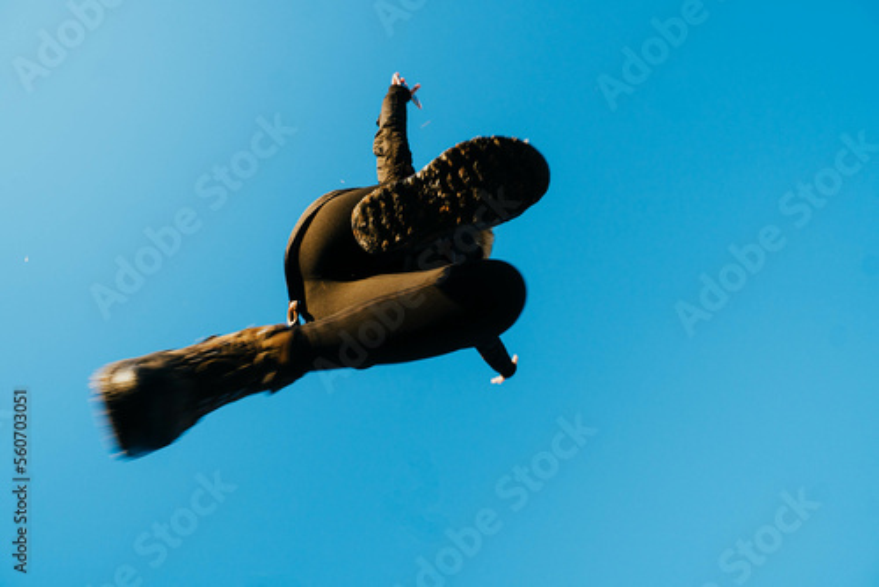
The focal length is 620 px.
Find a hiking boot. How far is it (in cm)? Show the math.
Position in the image: (452, 194)
Edges: (354, 232), (545, 160)
Size in pixels = √((545 − 354)² + (232 − 160)²) = 204 px
True size ≈ 32.3 cm
Distance = focal length × true size ÷ size in pixels = 620 × 32.3 ÷ 204 = 98.2 cm
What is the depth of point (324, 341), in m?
0.859
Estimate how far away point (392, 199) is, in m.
1.008
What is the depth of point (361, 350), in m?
0.866
